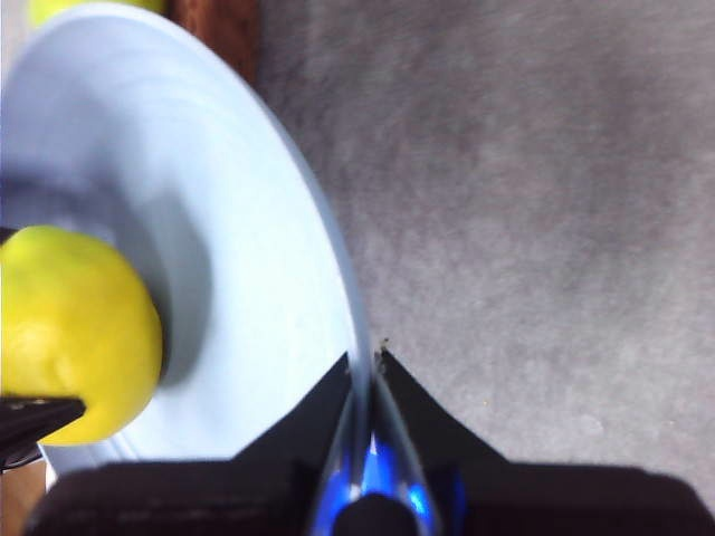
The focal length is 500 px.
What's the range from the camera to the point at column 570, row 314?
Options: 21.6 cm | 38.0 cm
21.6 cm
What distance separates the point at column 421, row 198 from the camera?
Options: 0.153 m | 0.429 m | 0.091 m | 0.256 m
0.256 m
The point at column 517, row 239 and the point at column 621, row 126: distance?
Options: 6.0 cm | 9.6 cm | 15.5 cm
6.0 cm
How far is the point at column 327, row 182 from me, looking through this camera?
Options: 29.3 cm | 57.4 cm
29.3 cm
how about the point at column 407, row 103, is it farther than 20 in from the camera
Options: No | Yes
No
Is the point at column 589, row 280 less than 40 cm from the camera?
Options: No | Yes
Yes
